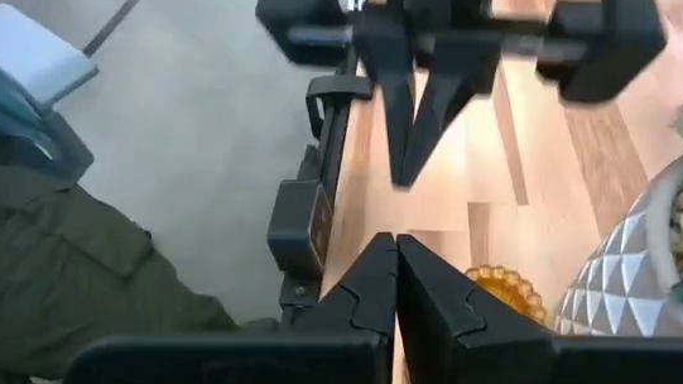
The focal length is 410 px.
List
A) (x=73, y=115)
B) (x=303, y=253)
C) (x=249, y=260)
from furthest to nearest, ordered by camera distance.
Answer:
(x=73, y=115), (x=249, y=260), (x=303, y=253)

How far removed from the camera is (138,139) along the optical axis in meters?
1.58

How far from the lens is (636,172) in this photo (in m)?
0.29

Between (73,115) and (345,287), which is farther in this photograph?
(73,115)

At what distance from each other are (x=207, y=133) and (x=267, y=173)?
0.33 m

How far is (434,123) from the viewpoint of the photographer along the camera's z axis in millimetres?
205

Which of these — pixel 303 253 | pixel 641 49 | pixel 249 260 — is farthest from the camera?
pixel 249 260

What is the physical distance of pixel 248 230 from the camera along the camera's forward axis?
51.21 inches

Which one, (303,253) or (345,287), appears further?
(303,253)

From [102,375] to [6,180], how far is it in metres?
0.60

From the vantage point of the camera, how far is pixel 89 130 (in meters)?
1.64

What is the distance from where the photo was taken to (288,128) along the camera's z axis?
1.56 metres

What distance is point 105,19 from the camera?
7.118 feet

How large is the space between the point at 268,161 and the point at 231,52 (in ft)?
2.40

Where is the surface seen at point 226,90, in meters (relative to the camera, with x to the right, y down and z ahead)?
(-0.482, -0.429, 1.730)

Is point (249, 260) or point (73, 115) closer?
point (249, 260)

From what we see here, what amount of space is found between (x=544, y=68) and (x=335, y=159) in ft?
0.52

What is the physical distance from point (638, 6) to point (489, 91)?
0.07 meters

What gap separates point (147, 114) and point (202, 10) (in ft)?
2.63

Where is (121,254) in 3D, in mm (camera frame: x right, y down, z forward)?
(-303, 86, 577)

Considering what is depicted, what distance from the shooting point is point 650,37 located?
0.565ft

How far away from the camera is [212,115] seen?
1.64 meters

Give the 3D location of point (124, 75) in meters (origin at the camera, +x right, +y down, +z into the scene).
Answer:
(-0.977, -0.527, 1.854)
